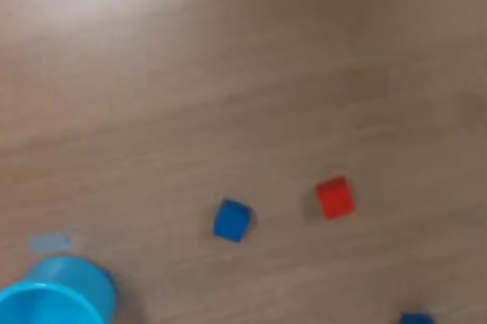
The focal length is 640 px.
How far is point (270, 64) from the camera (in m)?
0.522
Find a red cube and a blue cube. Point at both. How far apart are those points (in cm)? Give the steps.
Red cube: pixel (335, 193), depth: about 52.6 cm
Blue cube: pixel (234, 216), depth: about 52.5 cm
Gap across the image: about 8.5 cm
Depth gap = 52.6 - 52.5 = 0.1 cm
Straight-line distance = sqrt(gap across the image^2 + depth gap^2) = sqrt(8.5^2 + 0.1^2) = 8.5 cm
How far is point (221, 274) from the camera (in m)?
0.570
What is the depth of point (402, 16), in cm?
51.8
